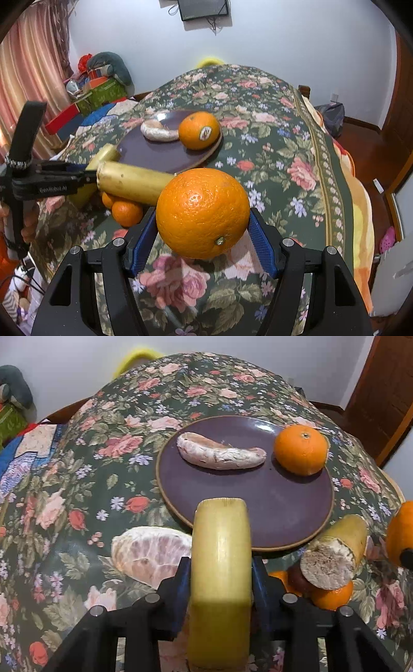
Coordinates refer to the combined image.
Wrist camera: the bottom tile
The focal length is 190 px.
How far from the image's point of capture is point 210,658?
7.7 centimetres

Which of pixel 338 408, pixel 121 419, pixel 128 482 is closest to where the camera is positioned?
pixel 128 482

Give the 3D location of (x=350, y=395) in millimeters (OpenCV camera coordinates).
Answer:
(1586, -1280, 1450)

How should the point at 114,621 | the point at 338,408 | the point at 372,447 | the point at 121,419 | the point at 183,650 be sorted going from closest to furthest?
1. the point at 114,621
2. the point at 183,650
3. the point at 121,419
4. the point at 372,447
5. the point at 338,408

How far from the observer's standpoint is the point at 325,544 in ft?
0.287

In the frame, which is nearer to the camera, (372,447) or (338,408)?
(372,447)

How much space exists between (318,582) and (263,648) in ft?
0.201

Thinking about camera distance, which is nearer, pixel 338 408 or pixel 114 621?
pixel 114 621

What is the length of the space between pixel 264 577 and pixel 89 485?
0.606ft

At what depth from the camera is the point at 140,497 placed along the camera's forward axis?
0.583 ft

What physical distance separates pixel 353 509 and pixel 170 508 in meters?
0.203

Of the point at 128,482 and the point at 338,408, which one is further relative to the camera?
the point at 338,408

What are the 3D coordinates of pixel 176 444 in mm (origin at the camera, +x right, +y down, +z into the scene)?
(-35, -68, 212)

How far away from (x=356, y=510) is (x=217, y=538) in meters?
0.188

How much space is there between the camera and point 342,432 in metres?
0.300

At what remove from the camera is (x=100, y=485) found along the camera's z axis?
0.596 feet

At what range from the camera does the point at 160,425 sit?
266mm

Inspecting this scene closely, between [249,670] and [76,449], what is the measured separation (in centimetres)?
30.0

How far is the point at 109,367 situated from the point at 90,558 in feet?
4.477

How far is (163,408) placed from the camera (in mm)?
315

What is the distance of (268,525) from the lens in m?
0.166

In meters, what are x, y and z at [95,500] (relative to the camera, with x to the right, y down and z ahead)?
(-0.111, -0.005, 0.168)

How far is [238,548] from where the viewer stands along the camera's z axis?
0.331 ft
